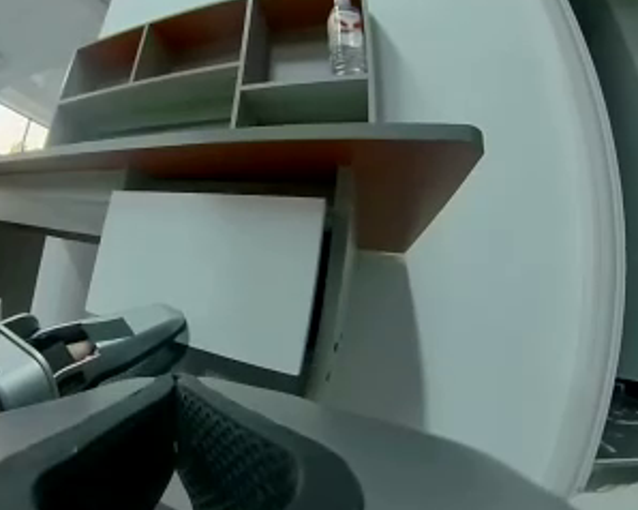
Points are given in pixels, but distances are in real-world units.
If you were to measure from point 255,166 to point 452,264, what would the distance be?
0.493 metres

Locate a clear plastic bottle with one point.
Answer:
(345,35)

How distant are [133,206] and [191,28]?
0.724m

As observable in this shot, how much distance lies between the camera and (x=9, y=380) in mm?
96

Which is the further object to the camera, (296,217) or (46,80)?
(46,80)

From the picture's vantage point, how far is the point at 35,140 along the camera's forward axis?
271.1 centimetres

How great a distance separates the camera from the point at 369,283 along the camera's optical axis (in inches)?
25.73

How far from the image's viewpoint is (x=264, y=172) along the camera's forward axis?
0.267 m

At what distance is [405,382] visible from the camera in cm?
62.7

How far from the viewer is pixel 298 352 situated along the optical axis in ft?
0.716

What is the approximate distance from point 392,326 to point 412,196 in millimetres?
386

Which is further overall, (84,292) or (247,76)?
(84,292)

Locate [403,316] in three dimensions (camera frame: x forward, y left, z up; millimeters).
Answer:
(641, -158, -112)

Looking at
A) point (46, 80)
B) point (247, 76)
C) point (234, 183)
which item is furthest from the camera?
point (46, 80)

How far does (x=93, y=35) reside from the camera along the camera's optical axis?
7.133 feet

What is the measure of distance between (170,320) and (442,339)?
0.543m

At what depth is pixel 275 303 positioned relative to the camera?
22.5cm

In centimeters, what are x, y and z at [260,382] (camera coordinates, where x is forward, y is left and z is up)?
(24.9, 4.1, -10.0)
